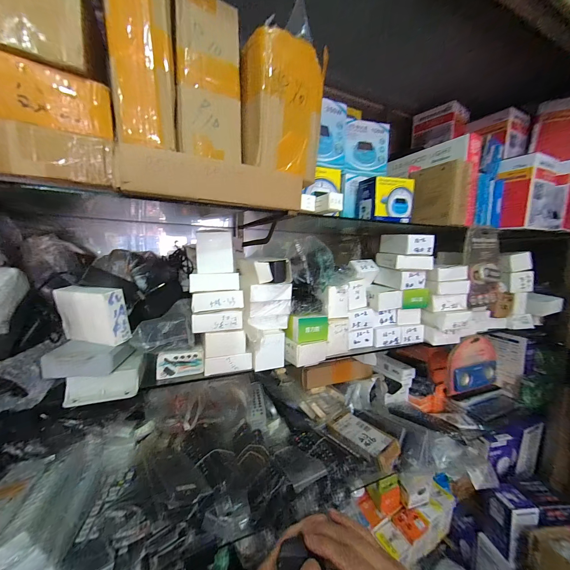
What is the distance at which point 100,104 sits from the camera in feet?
0.97

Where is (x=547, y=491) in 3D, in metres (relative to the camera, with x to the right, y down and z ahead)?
(0.788, 0.619, 0.757)

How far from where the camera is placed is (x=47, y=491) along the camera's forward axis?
36.3 centimetres

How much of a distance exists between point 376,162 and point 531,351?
79.4 centimetres

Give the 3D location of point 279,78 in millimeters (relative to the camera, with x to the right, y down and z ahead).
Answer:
(-9, -298, 364)

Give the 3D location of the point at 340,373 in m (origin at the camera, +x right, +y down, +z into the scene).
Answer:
(0.156, 0.247, 0.703)

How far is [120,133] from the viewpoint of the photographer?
1.020ft

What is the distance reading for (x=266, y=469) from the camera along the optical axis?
458mm

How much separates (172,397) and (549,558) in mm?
992

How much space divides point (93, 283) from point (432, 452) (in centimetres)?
71.6

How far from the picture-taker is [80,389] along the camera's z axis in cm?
33.3

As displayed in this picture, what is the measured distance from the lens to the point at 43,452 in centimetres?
43.2

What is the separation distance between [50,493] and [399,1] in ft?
4.54

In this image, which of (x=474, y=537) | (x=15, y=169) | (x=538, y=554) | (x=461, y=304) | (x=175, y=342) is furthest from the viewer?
(x=474, y=537)

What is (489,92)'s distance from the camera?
78.3 cm

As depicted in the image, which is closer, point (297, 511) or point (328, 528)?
point (328, 528)

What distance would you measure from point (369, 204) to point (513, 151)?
22.74 inches

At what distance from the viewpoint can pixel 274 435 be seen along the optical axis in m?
0.61

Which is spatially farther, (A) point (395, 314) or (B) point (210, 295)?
(A) point (395, 314)

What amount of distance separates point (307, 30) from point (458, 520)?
1414mm

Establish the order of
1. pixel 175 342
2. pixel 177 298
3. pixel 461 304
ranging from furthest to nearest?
pixel 461 304, pixel 177 298, pixel 175 342

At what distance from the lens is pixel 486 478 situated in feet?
1.72

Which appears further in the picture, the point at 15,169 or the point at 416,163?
the point at 416,163
